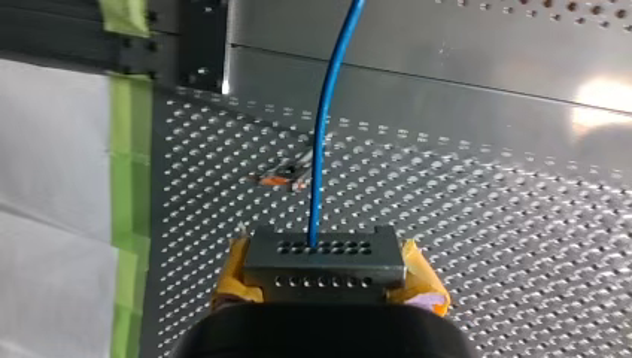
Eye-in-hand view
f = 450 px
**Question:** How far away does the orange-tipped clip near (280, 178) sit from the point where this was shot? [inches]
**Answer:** 12.7 in

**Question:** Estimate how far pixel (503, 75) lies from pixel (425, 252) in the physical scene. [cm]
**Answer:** 19.2 cm

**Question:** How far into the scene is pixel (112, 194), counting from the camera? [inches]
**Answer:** 21.3 in

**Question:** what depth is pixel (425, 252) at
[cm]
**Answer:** 48.0 cm

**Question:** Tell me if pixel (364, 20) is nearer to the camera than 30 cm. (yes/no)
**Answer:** no

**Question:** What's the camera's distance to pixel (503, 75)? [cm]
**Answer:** 41.5 cm

